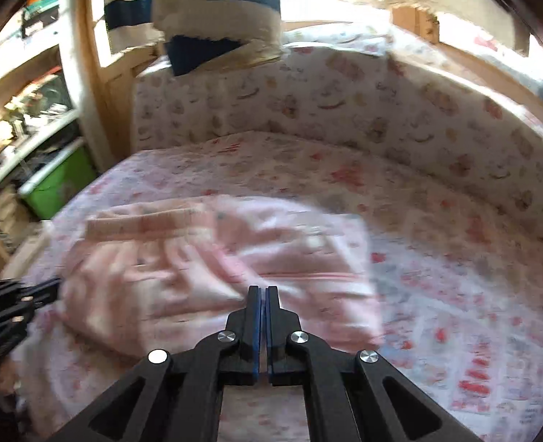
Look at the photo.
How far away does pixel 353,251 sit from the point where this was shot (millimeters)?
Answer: 140 millimeters, roughly.
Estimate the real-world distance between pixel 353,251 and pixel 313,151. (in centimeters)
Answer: Around 19 centimeters.
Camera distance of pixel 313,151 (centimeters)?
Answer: It's roughly 29 centimeters from the lens.
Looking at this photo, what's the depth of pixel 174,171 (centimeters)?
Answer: Looks like 30 centimeters.
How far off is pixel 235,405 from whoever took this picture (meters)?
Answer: Looks like 0.09 meters.
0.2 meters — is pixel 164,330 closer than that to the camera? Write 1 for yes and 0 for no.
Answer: 1
